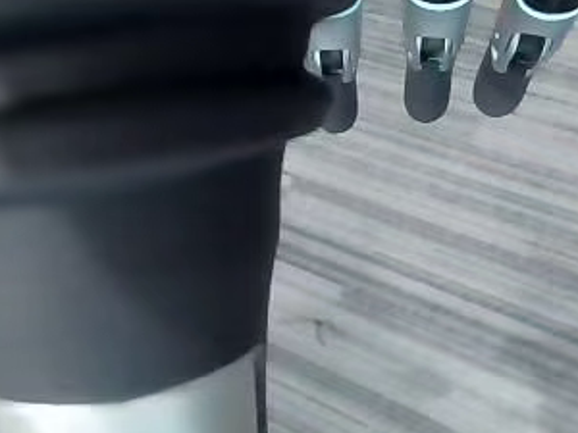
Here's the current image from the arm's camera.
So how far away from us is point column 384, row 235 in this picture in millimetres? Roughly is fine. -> 606
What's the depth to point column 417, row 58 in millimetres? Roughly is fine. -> 161
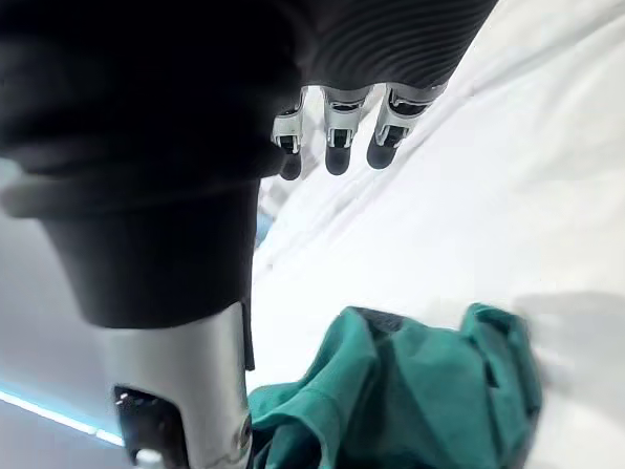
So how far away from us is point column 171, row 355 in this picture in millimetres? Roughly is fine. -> 60
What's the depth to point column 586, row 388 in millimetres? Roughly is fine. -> 155
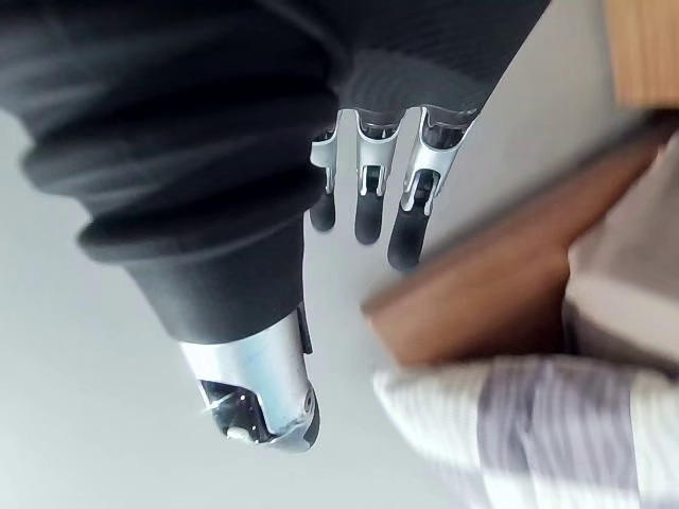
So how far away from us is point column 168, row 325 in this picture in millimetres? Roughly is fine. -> 68
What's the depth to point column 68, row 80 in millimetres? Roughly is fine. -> 38
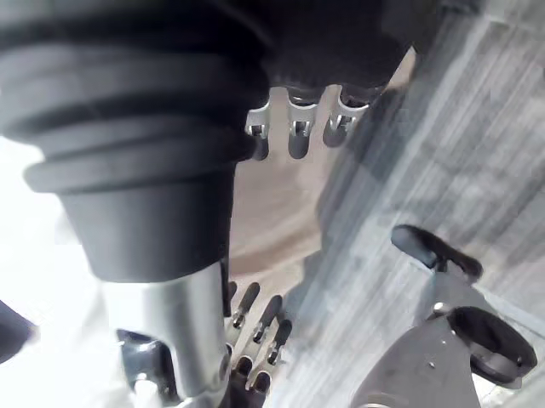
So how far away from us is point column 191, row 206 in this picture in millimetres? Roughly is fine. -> 62
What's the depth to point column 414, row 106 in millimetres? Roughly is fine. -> 552
